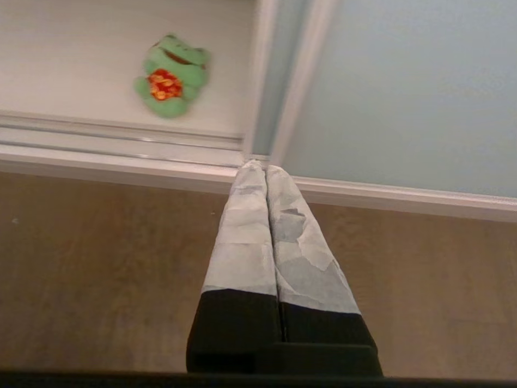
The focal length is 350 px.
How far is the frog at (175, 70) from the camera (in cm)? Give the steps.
Actual span ≈ 15.8 cm
Endpoints: (154, 112), (188, 45)
Span in pixels = sqrt((188 - 154)^2 + (112 - 45)^2) = 75 px
Distance from the camera = focal length * actual span / span in pixels = 350 * 15.8 / 75 = 73.7 cm
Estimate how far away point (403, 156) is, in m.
0.596
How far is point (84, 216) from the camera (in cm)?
72.7
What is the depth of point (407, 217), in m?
0.761
